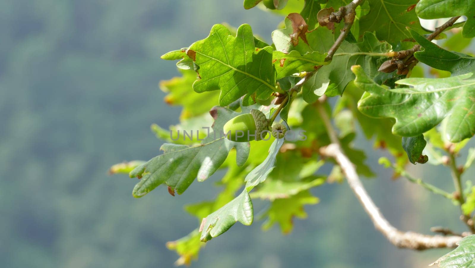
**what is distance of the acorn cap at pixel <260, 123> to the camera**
approximately 13.7 in

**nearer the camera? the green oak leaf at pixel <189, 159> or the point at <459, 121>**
the point at <459, 121>

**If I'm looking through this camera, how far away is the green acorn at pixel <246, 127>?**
approximately 13.5 in

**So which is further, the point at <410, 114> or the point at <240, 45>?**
the point at <240, 45>

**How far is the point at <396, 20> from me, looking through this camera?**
approximately 14.8 in

